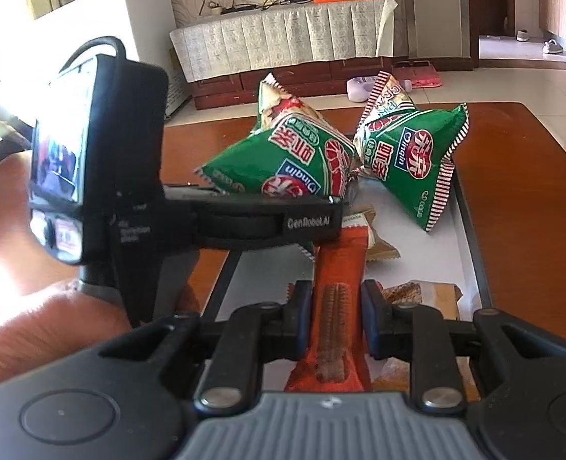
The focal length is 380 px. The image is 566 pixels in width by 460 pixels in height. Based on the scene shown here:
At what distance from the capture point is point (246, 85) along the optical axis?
79.53 inches

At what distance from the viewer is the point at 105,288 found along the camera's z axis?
0.507ft

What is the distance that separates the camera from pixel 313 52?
1805 mm

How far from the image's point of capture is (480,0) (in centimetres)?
268.2

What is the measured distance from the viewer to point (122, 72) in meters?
0.132

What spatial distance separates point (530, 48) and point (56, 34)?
3484 mm

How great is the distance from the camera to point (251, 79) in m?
1.997

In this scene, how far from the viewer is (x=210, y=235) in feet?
0.536

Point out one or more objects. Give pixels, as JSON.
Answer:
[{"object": "orange snack bar", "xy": [340, 291]}]

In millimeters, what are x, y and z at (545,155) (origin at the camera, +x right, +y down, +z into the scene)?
(307, -84, 359)

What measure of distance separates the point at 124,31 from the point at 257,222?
2051 mm

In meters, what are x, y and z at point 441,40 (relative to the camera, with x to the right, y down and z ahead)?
(0.944, -1.154, 1.949)

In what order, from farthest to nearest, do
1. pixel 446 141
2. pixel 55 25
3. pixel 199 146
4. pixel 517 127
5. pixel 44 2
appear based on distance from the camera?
pixel 44 2 > pixel 55 25 > pixel 199 146 > pixel 517 127 > pixel 446 141

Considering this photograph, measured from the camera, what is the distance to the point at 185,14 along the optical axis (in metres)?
2.192

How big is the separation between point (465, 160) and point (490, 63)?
2282 mm

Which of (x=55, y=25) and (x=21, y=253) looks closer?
(x=21, y=253)

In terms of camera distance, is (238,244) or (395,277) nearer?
(238,244)

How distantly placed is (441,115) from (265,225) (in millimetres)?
197
